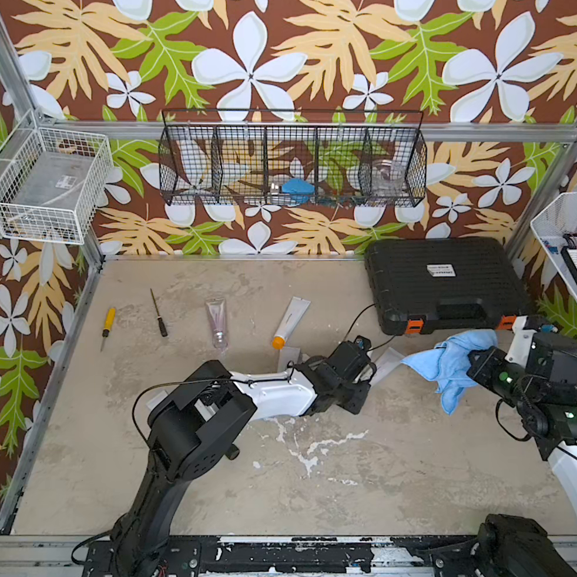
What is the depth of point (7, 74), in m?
0.84
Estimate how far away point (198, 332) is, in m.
1.07
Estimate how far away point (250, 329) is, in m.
1.08
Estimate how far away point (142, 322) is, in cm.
109.4
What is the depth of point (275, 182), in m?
1.00
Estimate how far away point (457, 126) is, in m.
0.96
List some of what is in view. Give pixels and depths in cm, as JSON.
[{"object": "black wire basket", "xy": [217, 158], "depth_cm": 99.4}, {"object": "yellow handle screwdriver", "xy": [111, 314], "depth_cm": 109.5}, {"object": "black base rail", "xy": [454, 560], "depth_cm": 75.7}, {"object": "blue item in basket", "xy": [299, 189], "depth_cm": 96.3}, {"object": "black plastic tool case", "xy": [426, 284], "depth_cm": 110.2}]
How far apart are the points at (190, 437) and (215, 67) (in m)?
0.72
